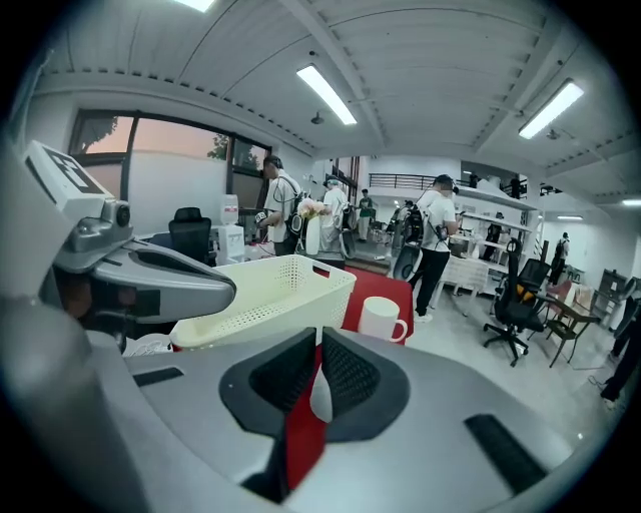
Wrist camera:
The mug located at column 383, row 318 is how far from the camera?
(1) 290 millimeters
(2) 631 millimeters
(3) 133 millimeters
1
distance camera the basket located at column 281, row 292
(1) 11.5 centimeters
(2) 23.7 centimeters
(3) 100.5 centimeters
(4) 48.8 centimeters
4
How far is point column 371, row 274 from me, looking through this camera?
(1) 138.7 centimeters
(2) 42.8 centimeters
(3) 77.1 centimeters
3
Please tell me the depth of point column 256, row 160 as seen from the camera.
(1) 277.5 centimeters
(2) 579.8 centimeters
1
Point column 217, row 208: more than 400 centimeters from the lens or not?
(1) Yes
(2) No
2
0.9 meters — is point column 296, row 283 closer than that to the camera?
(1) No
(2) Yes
2
